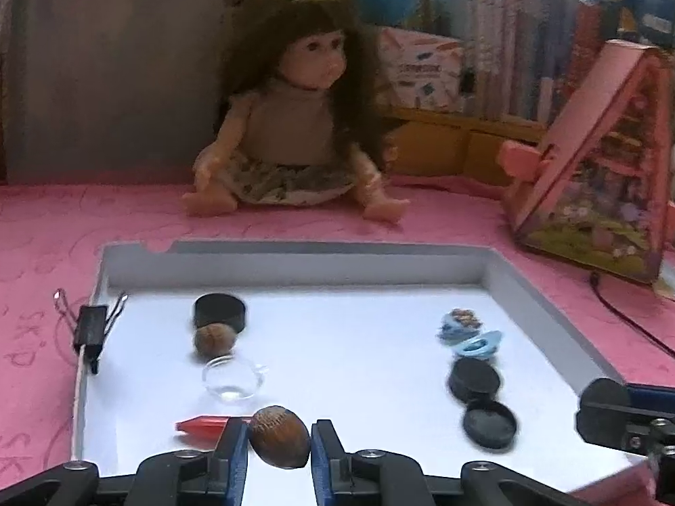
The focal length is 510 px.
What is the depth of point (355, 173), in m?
0.485
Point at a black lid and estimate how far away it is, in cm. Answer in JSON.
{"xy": [226, 308], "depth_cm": 30.8}
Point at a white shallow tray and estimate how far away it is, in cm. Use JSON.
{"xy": [343, 320], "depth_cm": 33.3}
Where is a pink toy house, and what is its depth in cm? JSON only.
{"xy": [588, 195], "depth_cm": 44.4}
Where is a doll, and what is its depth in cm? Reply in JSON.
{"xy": [302, 131], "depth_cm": 47.3}
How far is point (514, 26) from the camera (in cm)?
54.8
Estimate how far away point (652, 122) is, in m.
0.379
